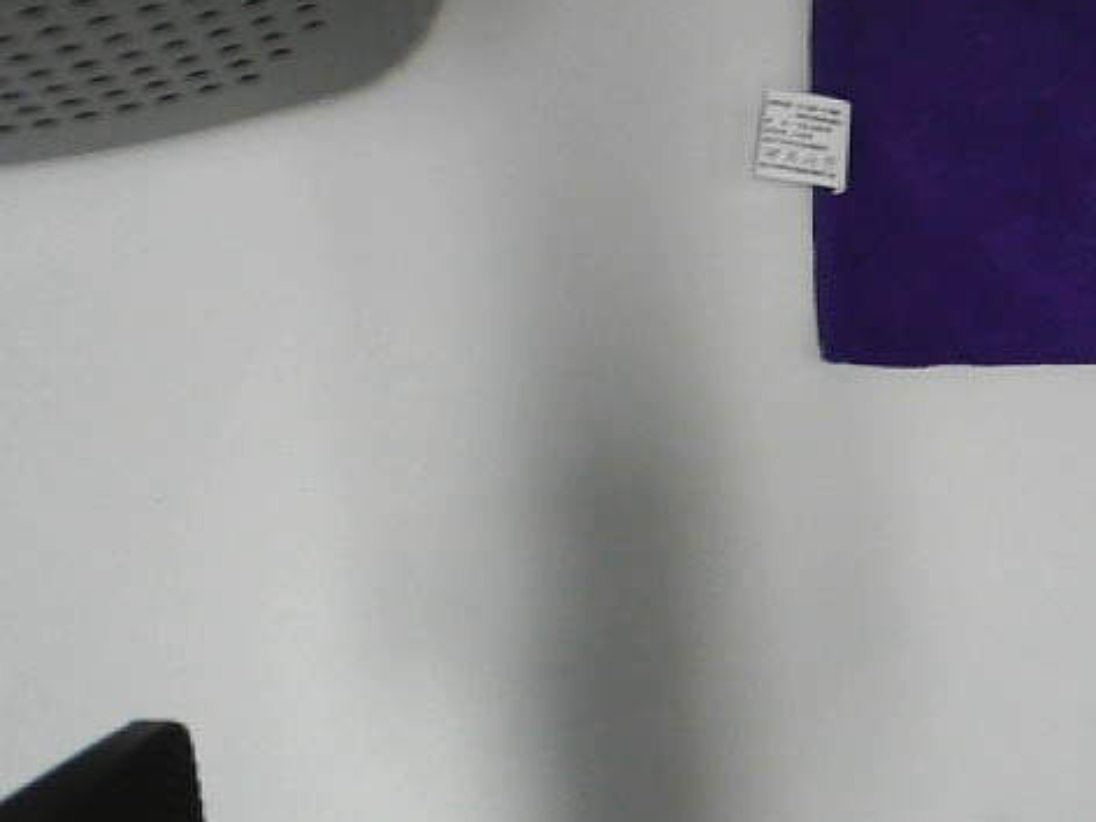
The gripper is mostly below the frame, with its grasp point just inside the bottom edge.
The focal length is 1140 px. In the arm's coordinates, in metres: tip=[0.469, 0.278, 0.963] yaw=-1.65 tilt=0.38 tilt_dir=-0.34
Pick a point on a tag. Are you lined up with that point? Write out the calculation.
Tag: at (806, 138)
Spot straight below the gripper: (568, 607)
Error right in the picture ≈ 0.070 m
Error up in the picture ≈ 0.145 m
Picture right, in the arm's axes = (cos(yaw), sin(yaw)) = (cos(-1.65), sin(-1.65)) = (-0.079, -0.997)
Picture up, in the arm's axes = (-sin(yaw), cos(yaw)) = (0.997, -0.079)
Move = error right * picture right + error up * picture up = 0.070 * (-0.079, -0.997) + 0.145 * (0.997, -0.079) = (0.139, -0.081) m
Target = tip + move = (0.469, 0.278) + (0.139, -0.081) = (0.608, 0.197) m
Length of the move = sqrt(0.139^2 + (-0.081)^2) = 0.161 m
Lined up (within 0.02 m)? 0.161 >= 0.02, so no
